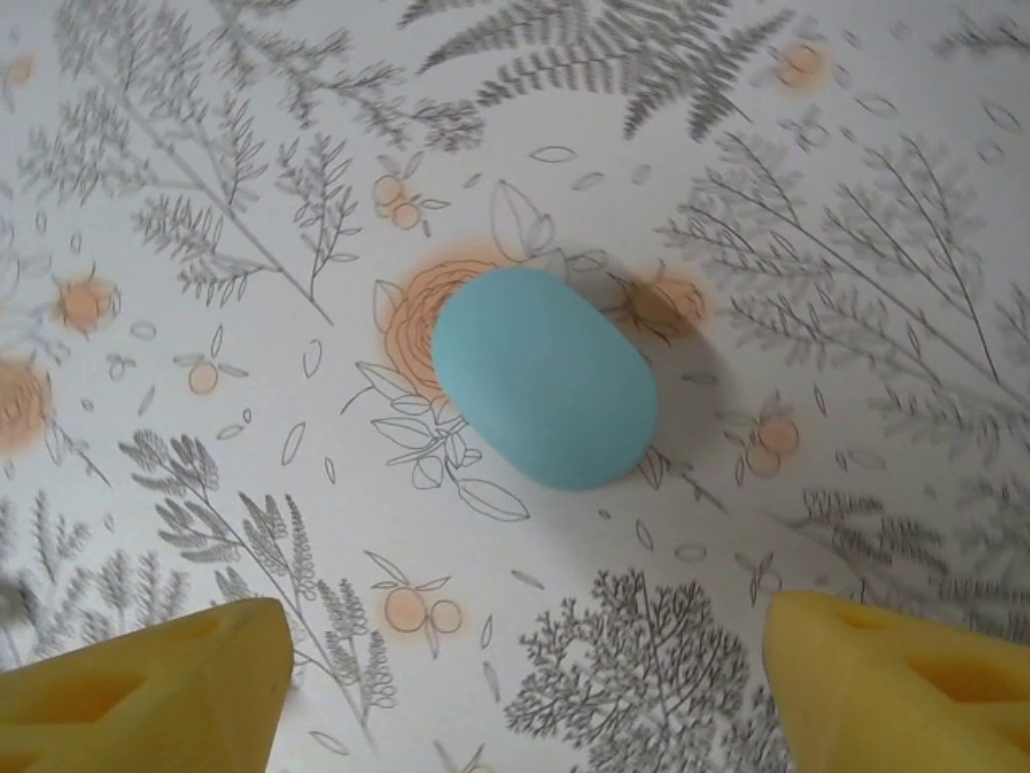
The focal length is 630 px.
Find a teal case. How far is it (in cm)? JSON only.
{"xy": [546, 401], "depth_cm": 14.6}
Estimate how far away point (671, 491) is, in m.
0.16
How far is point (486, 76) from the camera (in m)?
0.19
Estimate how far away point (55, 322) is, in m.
0.19
